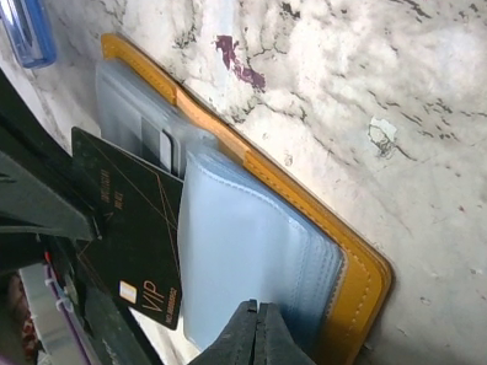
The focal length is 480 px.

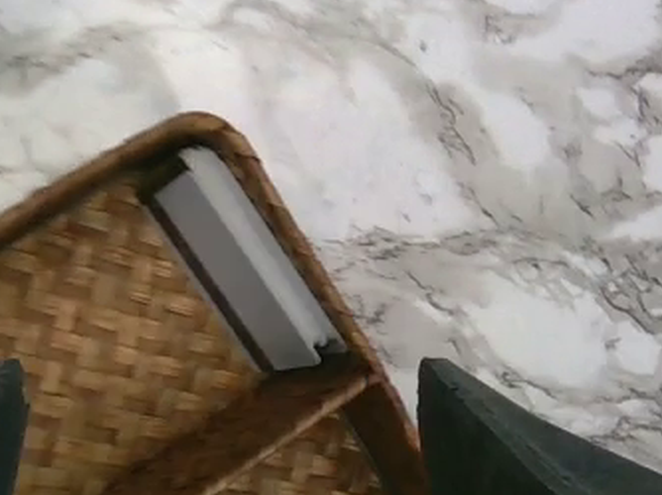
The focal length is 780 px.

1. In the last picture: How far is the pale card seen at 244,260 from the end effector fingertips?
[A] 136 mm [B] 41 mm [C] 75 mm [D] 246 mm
A
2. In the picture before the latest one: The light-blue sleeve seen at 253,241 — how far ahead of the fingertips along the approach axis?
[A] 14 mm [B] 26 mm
A
